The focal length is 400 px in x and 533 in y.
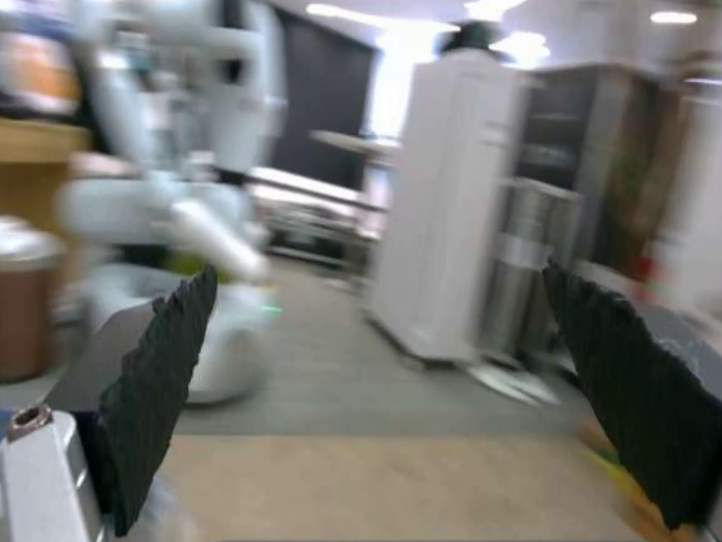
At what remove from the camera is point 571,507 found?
117.2 centimetres

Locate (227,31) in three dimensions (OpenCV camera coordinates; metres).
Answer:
(-0.355, -0.477, 1.061)

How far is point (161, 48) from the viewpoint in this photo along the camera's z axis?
3.346ft

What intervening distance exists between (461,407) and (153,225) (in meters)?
1.175

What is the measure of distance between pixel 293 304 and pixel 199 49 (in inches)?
47.31

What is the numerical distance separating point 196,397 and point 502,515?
85.4 centimetres

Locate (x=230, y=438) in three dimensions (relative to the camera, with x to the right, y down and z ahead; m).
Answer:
(-0.343, 0.331, 1.040)

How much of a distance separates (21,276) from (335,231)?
2070mm

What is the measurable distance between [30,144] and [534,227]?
197.7cm

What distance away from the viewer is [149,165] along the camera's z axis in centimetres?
94.4

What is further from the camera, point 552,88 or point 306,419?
point 552,88

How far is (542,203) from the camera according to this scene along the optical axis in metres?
1.942

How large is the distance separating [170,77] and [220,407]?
689 mm

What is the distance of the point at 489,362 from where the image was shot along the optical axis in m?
2.053

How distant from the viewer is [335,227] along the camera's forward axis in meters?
2.923

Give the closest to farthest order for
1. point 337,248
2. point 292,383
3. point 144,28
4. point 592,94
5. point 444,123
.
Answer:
point 144,28, point 292,383, point 444,123, point 592,94, point 337,248

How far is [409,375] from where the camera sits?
1717mm

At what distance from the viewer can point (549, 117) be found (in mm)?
2540

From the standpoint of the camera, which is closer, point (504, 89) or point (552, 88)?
point (504, 89)

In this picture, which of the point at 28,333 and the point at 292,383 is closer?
the point at 28,333

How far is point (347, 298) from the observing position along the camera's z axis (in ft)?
8.098

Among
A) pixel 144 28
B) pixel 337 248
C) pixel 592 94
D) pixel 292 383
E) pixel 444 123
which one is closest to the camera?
pixel 144 28

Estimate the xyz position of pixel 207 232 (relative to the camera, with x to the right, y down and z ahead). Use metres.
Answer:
(-0.387, -0.074, 1.004)
